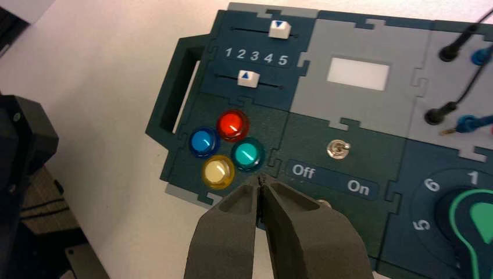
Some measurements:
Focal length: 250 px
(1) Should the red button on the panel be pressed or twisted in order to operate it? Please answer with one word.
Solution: Pressed
(2) Tell me how far it is between the yellow button @ (218, 172) and the green button @ (247, 153). Use millimeters.
Solution: 33 millimeters
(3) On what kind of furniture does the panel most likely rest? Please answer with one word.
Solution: Table
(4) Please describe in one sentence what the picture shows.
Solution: A dark gripper is positioned over a puzzle-like control panel with coloured round buttons, sliders, a toggle switch, a green dial and plugged cables, resting on a pale surface.
